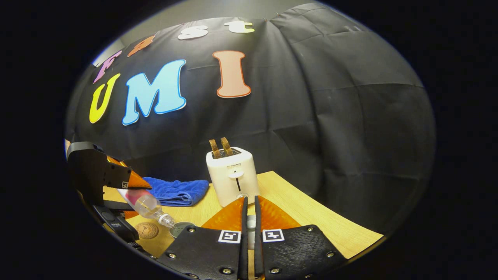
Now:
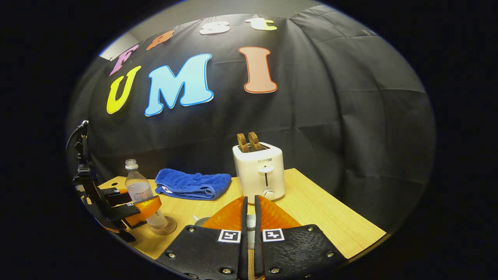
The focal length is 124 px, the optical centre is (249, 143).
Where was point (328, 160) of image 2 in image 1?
[306, 160]
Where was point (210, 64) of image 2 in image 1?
[184, 70]
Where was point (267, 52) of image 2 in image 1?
[242, 55]
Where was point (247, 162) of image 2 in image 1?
[217, 168]
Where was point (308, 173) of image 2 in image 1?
[287, 174]
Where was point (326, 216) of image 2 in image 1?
[304, 219]
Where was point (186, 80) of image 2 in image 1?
[160, 88]
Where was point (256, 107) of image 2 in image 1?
[230, 111]
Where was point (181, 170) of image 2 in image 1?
[161, 178]
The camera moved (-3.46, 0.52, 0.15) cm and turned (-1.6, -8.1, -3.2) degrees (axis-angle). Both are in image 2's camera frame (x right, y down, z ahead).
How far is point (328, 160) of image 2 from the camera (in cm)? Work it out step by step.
Same point in image 1: (306, 160)
Lens distortion: too large to triangulate
Estimated depth ≈ 47.0 cm
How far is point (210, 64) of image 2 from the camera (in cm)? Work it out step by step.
Same point in image 1: (184, 70)
Lens distortion: too large to triangulate
Estimated depth ≈ 43.7 cm
